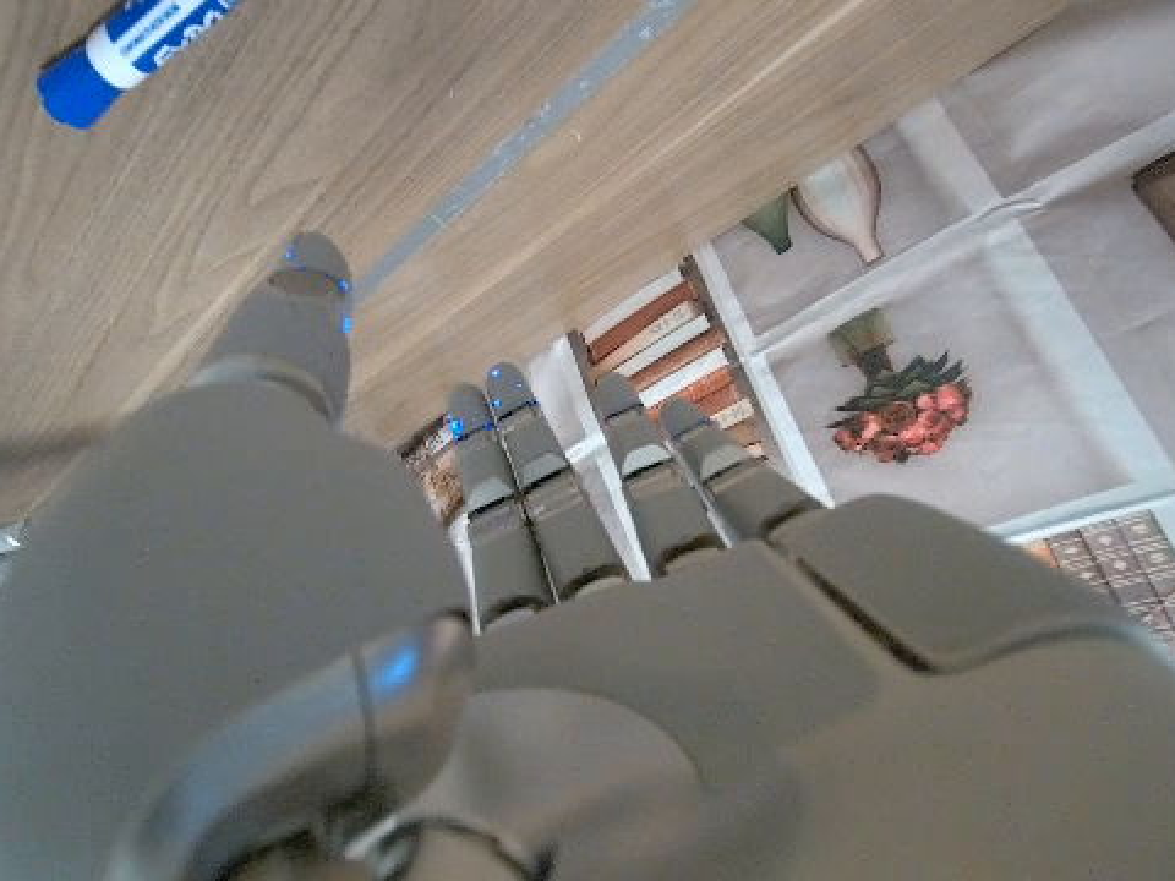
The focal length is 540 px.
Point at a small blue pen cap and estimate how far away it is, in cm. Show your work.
Pixel: (77, 89)
Edges: (49, 113), (97, 71)
Size in pixels = √((97 - 49)² + (113 - 71)²) = 64 px
Physical size ≈ 2.4 cm
Distance from the camera = focal length × physical size / size in pixels = 540 × 2.4 / 64 = 20.2 cm
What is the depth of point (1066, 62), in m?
0.38
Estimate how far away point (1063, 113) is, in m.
0.38
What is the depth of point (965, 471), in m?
0.41
